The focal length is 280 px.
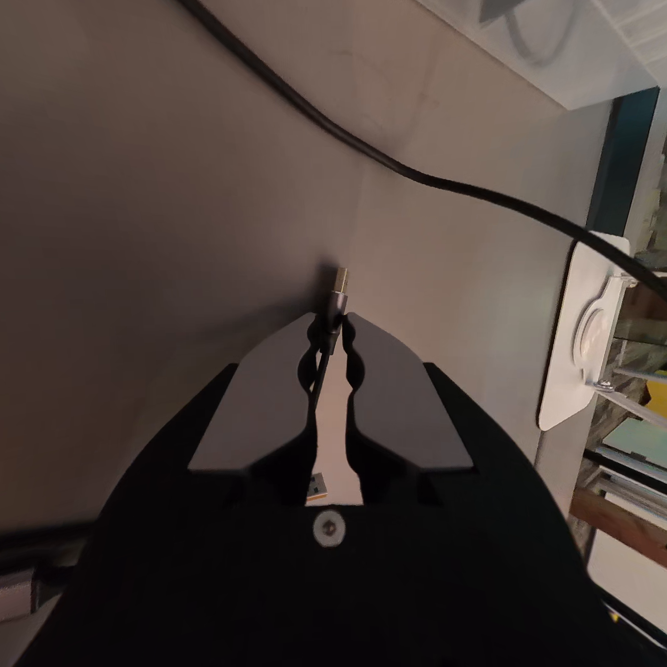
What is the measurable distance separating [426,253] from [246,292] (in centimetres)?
11.6

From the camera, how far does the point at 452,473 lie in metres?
0.06

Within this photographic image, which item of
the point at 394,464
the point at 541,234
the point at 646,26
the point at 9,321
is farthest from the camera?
the point at 541,234

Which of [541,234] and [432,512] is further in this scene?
[541,234]

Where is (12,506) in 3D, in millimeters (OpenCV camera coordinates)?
(-114, 61, 99)

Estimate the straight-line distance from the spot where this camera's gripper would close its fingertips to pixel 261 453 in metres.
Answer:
0.09

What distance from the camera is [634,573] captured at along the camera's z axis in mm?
3430

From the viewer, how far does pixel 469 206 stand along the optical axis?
0.623ft

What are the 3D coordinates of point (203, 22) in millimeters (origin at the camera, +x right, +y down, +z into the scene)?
(-45, -108, 97)

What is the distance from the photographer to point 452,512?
2.20 inches

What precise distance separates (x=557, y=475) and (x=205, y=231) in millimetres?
533

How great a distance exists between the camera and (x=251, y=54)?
0.10 m

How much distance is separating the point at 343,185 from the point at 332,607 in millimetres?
150

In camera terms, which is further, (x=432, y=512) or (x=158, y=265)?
(x=158, y=265)

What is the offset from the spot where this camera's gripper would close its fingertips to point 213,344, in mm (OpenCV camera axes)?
(-51, 12, -22)

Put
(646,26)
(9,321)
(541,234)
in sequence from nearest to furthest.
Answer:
(9,321)
(646,26)
(541,234)

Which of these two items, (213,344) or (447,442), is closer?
(447,442)

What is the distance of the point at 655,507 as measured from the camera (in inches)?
122.20

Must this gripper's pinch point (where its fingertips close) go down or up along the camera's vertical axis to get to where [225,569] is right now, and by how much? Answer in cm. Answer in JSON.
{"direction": "down", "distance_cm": 4.5}

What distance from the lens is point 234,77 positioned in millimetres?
107

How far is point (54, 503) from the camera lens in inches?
4.14

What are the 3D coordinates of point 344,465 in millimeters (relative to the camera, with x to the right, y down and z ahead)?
(7, 85, 180)

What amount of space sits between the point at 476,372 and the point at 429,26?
0.23 metres

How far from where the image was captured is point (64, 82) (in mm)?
85

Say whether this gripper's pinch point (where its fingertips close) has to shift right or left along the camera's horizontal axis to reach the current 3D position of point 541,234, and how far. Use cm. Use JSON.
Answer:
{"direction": "right", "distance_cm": 18.4}

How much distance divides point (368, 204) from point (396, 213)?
0.02 m

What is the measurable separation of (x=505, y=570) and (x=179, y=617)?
5.0 centimetres
